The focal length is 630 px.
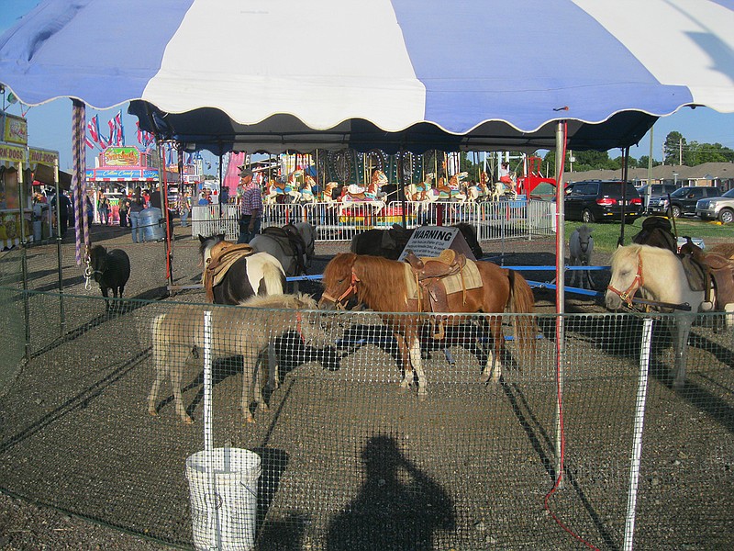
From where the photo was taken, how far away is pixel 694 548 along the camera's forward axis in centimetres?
402

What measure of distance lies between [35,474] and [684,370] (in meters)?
5.76

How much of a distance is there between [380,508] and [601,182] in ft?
98.7

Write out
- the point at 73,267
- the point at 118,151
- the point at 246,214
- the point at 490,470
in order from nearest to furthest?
the point at 490,470 < the point at 246,214 < the point at 73,267 < the point at 118,151

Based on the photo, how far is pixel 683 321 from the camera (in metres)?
6.20

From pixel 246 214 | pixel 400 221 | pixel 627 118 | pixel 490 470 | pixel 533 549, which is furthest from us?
pixel 400 221

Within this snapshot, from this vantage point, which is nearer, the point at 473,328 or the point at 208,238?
the point at 473,328

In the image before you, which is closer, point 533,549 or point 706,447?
point 533,549

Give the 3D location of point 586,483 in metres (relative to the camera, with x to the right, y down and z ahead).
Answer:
(1.70, 1.60, 4.89)

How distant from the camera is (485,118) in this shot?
5.02 metres

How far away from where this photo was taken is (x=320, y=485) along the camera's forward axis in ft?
15.9

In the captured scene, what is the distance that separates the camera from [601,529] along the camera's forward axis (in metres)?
4.27

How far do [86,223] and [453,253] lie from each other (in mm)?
4540

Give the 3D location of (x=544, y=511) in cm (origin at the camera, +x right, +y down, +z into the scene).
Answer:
(125, 167, 446)

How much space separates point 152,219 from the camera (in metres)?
25.6

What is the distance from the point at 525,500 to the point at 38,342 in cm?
678

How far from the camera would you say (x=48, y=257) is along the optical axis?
19.6 meters

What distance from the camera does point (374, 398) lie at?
6.32 m

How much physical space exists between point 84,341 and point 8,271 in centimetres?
153

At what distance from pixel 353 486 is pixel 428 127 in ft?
24.9

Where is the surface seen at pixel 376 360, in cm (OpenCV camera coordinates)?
(12, 105, 780)

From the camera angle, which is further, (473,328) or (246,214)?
(246,214)

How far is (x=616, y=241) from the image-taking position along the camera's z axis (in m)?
21.3
